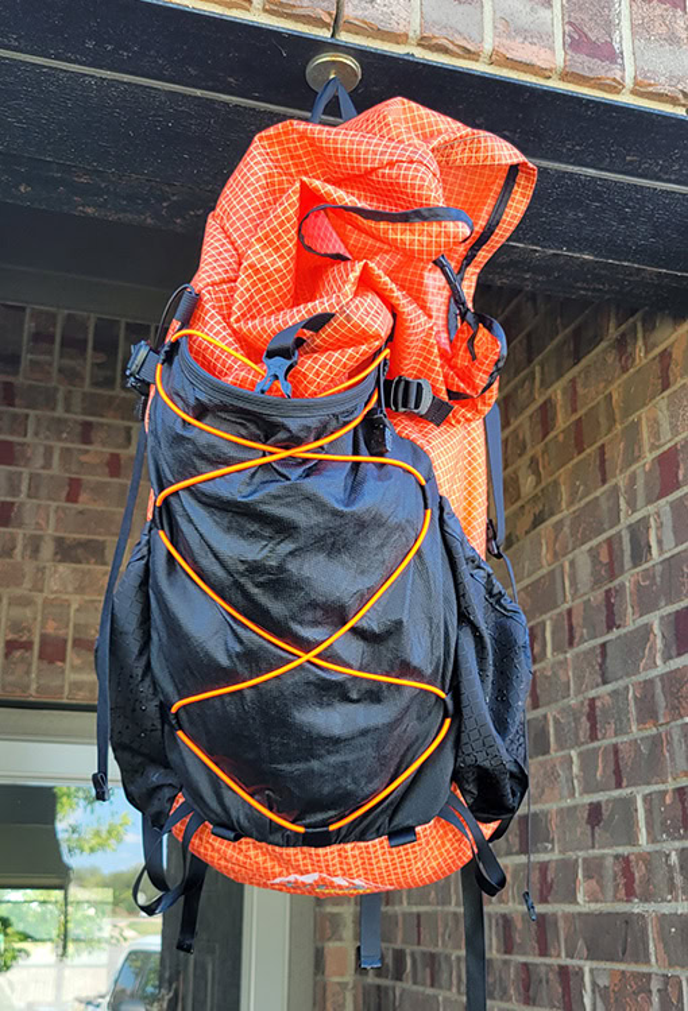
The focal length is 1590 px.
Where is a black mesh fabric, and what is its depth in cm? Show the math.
Pixel: (306, 599)
Edge pixels: (165, 368), (420, 821)
Size in the image = √((420 − 165)² + (821 − 368)²) = 520 px
Physical size ≈ 43.0 cm
Distance = focal length × physical size ÷ size in the image = 1590 × 43.0 ÷ 520 = 131.5 cm
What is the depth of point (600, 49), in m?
1.616
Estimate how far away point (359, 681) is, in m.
1.300
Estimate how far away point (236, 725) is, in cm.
129.8
